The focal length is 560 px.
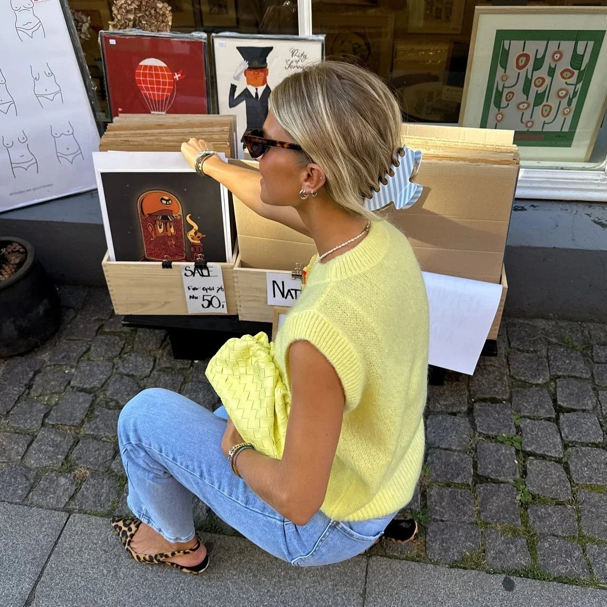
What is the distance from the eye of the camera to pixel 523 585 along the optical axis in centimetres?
212

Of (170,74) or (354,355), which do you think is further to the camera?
(170,74)

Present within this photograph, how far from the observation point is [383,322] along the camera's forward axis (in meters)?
1.28

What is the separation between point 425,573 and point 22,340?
238 cm

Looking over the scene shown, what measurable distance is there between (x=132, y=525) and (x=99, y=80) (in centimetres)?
264

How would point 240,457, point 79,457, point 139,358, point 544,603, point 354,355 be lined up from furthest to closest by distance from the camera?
point 139,358 → point 79,457 → point 544,603 → point 240,457 → point 354,355

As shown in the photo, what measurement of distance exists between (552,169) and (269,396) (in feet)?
8.89

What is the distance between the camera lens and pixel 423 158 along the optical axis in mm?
2270

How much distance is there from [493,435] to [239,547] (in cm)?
127

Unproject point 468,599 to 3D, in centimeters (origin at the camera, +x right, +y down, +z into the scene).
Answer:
(62, 111, 209)

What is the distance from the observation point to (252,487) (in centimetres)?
148

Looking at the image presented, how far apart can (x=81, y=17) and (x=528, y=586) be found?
3694 mm

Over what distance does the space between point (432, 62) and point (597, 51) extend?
90 cm

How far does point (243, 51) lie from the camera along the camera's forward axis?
9.28 feet

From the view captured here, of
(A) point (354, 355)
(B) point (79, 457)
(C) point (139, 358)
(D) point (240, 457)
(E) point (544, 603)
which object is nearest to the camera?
(A) point (354, 355)

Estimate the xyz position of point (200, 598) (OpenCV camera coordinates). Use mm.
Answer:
(-393, 1123, 2131)

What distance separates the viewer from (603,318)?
10.5ft

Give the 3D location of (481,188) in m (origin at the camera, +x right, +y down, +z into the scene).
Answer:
(0.73, -0.47, 2.27)

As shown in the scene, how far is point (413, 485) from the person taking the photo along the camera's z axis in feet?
5.68

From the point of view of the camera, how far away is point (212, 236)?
2.67 metres

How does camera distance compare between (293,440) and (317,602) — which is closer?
(293,440)

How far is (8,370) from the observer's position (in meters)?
3.08
